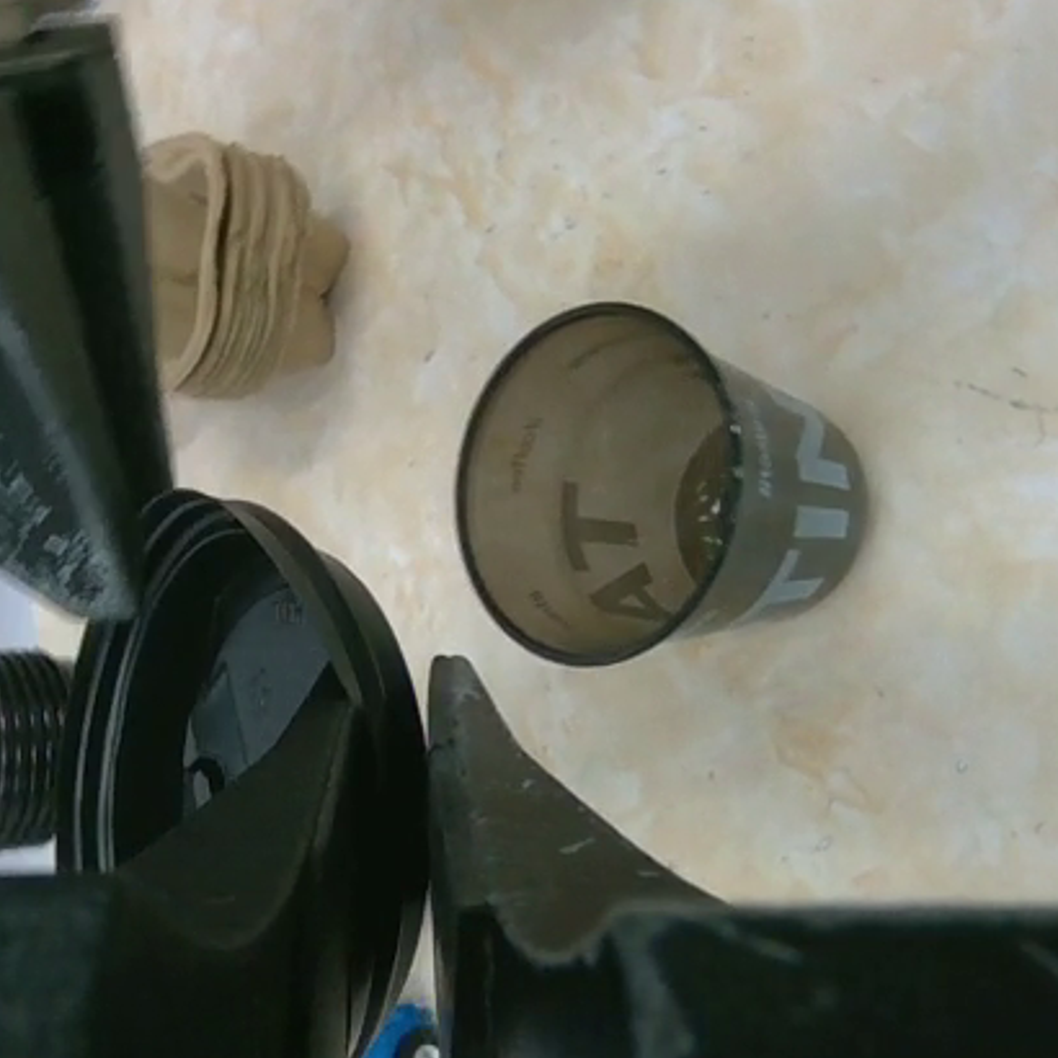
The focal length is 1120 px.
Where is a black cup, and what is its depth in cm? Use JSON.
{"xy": [656, 481], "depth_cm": 34.5}
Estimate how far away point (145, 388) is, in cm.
18.9
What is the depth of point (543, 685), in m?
0.402
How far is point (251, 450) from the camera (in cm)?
55.7
